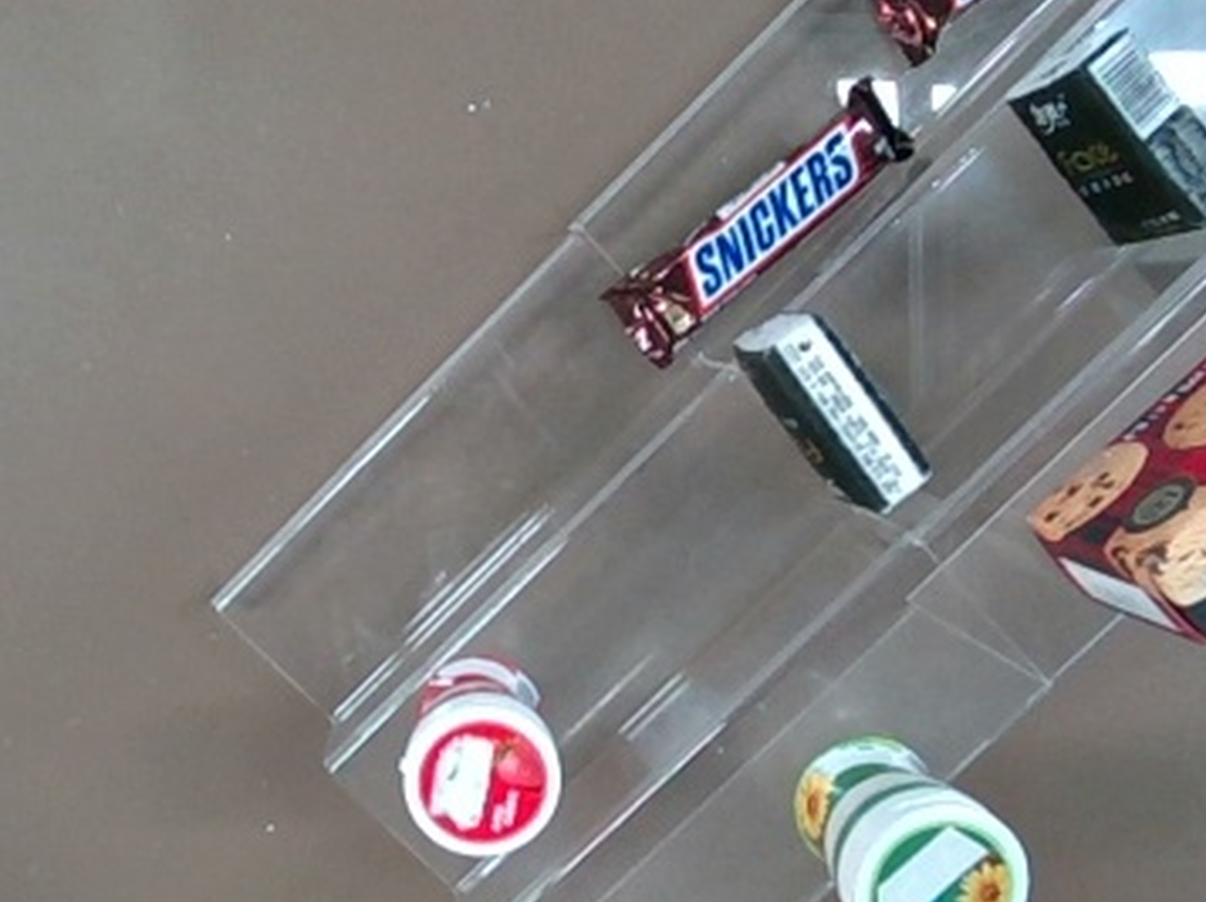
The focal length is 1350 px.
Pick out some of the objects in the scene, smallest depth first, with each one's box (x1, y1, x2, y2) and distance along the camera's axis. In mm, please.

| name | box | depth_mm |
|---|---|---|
| white red-labeled container | [399, 659, 561, 858] | 415 |
| chocolate bar | [736, 314, 929, 513] | 436 |
| chocolate bar | [605, 81, 912, 368] | 504 |

